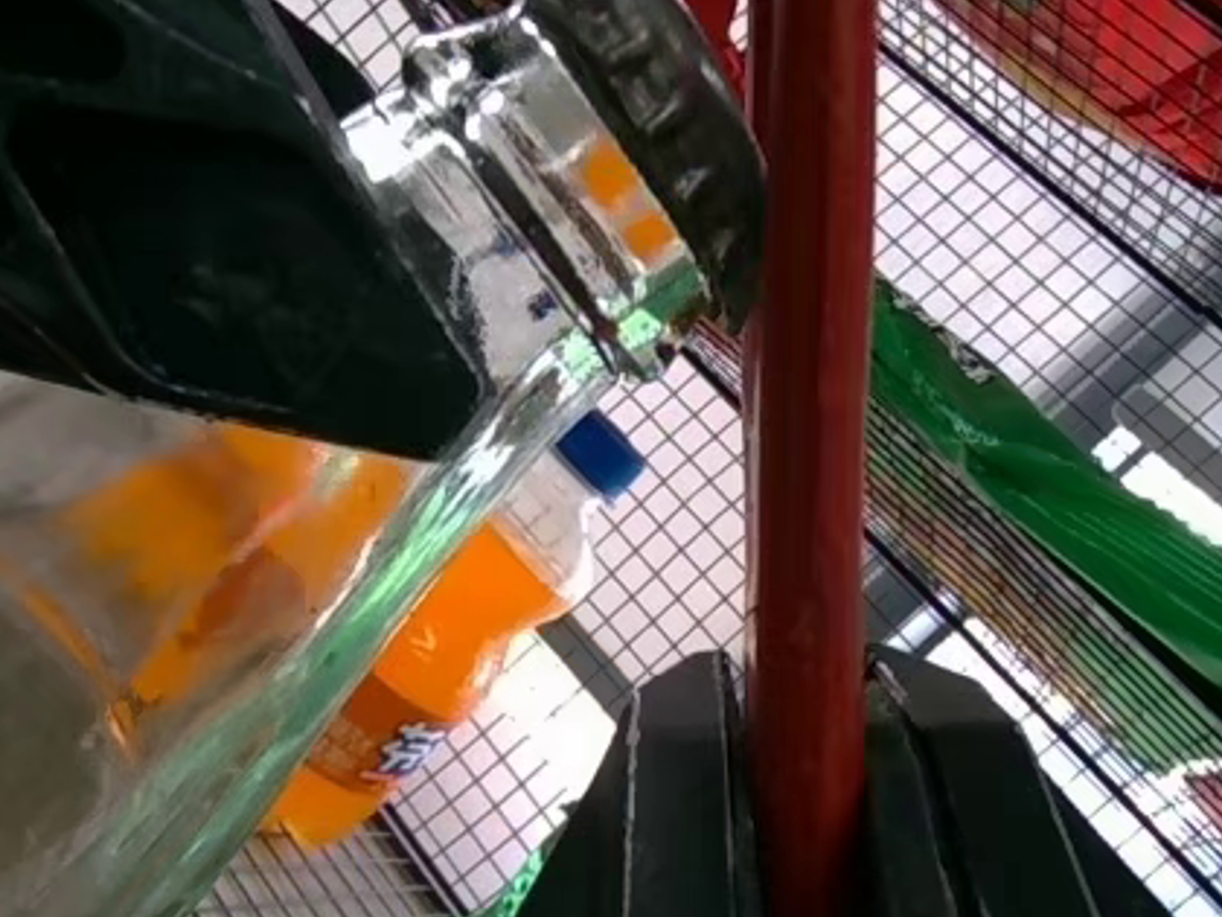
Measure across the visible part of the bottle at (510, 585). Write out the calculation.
True size ≈ 15.9 cm
Edges: (294, 838), (631, 444)
Size in pixels = sqrt((631 - 294)^2 + (838 - 444)^2) = 518 px
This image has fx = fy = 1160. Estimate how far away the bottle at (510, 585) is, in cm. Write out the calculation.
Distance = focal length * true size / size in pixels = 1160 * 15.9 / 518 = 35.6 cm
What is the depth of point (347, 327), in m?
0.064
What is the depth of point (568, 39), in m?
0.076
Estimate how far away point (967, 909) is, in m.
0.066
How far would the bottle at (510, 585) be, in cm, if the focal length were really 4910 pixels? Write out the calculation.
Distance = focal length * true size / size in pixels = 4910 * 15.9 / 518 = 150.7 cm
